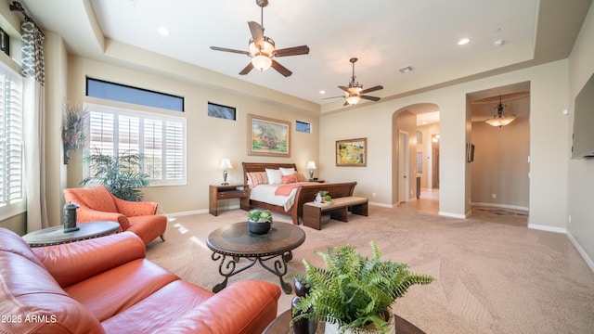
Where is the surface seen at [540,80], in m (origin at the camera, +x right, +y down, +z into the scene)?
(4.47, -1.59, 3.88)

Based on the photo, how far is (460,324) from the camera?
63.2 inches

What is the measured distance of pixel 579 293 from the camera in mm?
1961

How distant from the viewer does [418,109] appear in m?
6.21

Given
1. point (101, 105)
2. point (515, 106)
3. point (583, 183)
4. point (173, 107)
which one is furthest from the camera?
point (515, 106)

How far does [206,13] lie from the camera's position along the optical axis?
3029mm

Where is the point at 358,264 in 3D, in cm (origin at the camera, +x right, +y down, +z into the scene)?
(23, 36, 78)

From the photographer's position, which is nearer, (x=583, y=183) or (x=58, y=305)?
(x=58, y=305)

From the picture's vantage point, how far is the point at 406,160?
7.03 meters

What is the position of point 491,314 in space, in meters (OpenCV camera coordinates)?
(1.58, 1.19, 1.72)

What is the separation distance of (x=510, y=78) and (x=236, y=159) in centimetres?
629

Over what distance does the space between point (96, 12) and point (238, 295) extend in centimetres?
433

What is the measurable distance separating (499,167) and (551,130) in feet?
9.14

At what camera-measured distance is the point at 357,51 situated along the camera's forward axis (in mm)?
3939

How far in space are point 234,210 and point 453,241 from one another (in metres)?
4.69

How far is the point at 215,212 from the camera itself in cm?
491

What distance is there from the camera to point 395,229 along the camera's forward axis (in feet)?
12.8

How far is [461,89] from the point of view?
477 centimetres

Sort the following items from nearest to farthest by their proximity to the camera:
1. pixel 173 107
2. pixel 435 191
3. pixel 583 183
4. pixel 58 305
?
pixel 58 305, pixel 583 183, pixel 173 107, pixel 435 191

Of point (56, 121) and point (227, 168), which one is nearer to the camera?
point (56, 121)

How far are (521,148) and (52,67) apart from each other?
1022 centimetres

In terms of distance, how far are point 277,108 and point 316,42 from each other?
10.3 ft

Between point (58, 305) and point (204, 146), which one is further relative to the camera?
point (204, 146)
